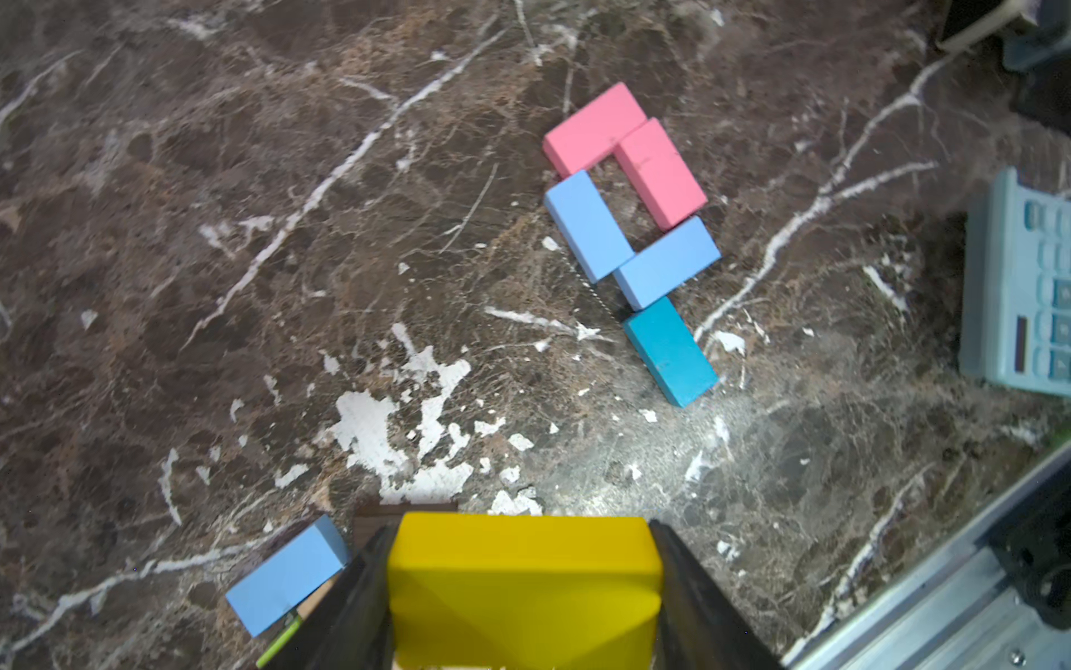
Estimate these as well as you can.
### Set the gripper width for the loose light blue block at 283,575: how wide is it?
Probably around 1.2 inches.

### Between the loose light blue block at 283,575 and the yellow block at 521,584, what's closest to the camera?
The yellow block, it seems.

